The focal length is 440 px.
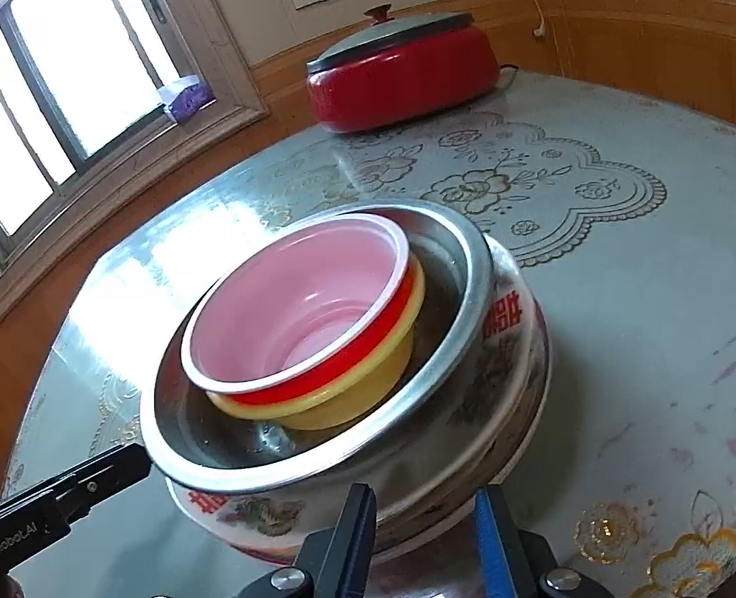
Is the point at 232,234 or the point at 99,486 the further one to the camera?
the point at 232,234

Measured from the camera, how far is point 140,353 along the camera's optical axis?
1.433ft

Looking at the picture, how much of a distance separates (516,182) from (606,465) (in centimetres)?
30.1

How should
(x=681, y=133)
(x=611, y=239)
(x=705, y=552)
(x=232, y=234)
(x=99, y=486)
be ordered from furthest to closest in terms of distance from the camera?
(x=232, y=234)
(x=681, y=133)
(x=611, y=239)
(x=99, y=486)
(x=705, y=552)

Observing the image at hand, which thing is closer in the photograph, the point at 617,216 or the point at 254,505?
the point at 254,505

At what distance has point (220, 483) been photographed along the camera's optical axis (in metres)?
0.138

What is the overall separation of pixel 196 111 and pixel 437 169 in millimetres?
1234

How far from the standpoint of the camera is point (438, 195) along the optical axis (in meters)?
0.427

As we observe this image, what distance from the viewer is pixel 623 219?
29.6 cm

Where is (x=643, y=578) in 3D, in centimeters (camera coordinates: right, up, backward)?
(10.5, -10.4, -11.7)

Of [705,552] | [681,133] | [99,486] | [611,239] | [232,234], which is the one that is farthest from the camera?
[232,234]

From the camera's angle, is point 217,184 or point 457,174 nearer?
point 457,174

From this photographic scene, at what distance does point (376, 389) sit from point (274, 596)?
11.3 centimetres

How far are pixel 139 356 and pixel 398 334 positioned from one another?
0.374 m

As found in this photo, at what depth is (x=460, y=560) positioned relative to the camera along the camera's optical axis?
156 millimetres

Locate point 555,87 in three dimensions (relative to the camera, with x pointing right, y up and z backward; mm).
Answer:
(293, 370, -624)

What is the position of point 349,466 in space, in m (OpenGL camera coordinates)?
(-0.007, -0.055, -0.136)

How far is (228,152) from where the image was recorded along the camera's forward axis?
1.456 m

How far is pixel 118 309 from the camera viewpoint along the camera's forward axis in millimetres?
579

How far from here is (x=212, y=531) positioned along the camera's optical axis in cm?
15.3

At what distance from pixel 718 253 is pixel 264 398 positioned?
29.8 centimetres

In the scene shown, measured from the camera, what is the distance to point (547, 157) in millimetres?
420

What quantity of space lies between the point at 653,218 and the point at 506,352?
22.1cm
